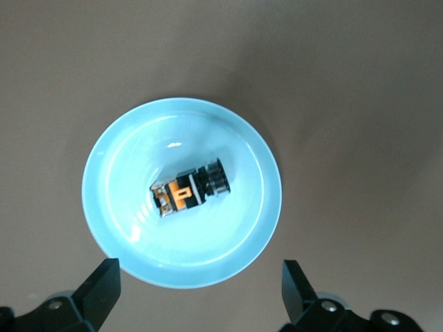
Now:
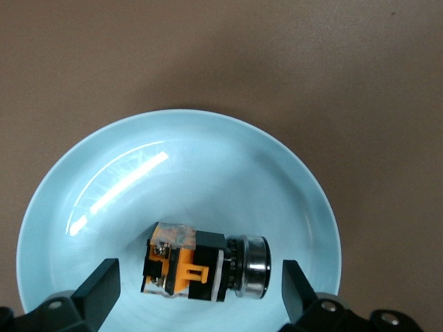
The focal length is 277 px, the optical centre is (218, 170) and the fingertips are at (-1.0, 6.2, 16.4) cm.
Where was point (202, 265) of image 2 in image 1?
[184, 187]
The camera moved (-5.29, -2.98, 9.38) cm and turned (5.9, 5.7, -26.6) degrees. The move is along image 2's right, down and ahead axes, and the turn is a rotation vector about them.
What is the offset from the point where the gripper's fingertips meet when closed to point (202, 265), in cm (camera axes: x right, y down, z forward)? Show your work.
Same point in image 1: (184, 187)
Lens distortion: small
With the camera's turn undone = (184, 187) rotated by (-5.9, -5.7, 26.6) degrees = (145, 191)
Disparity in y = 191 - 265 = -74 px
Pixels from centre = 191 - 170 = 21 px
Depth = (focal length × move down - pixels from centre × move ahead) / disparity = (277 × (-2.98) - 21 × 9.38) / (-74) = (-825.46 - 196.98) / (-74) = -1022.44 / (-74) = 13.8 cm
Right of the camera = (x - centre x) × depth / focal length = (202 - 218) × 13.8 / 277 = -0.8 cm
Down from the camera = (y - centre y) × depth / focal length = (265 - 170) × 13.8 / 277 = 4.7 cm
Offset = (right, down, depth) - fingertips = (-0.8, 4.7, 13.8) - (-1.0, 6.2, 16.4) = (0.2, -1.5, -2.6) cm
Would the fingertips close on that exact spot? maybe
